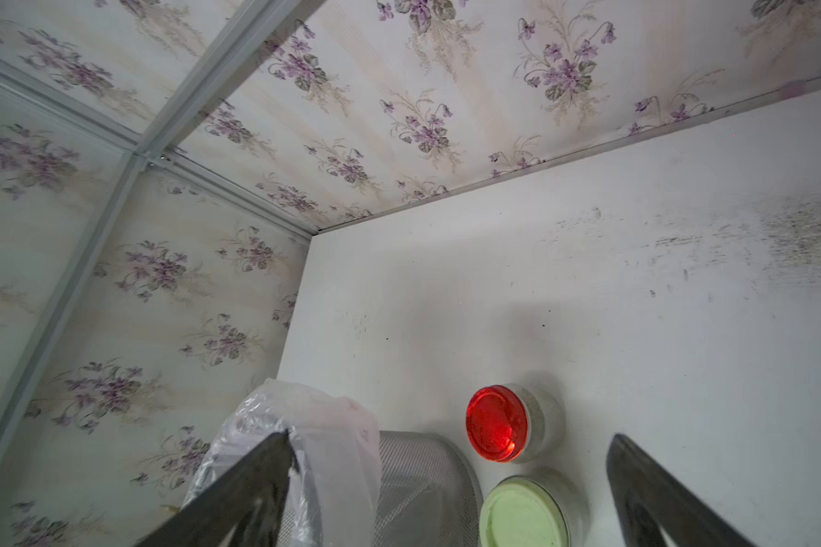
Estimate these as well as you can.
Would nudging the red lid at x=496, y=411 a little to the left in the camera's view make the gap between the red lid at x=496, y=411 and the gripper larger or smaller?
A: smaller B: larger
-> A
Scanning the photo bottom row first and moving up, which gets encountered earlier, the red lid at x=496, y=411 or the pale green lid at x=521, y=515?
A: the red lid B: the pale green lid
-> B
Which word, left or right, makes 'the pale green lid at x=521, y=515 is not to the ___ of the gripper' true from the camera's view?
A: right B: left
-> B
